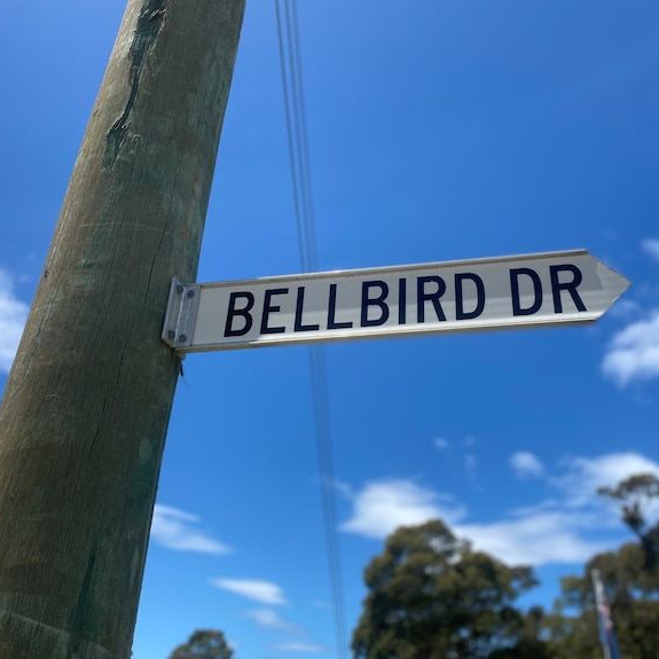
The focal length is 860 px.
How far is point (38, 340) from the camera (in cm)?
147.4
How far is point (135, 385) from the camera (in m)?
1.46
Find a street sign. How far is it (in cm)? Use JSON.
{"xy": [390, 301], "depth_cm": 178.6}
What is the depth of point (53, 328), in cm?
147.4
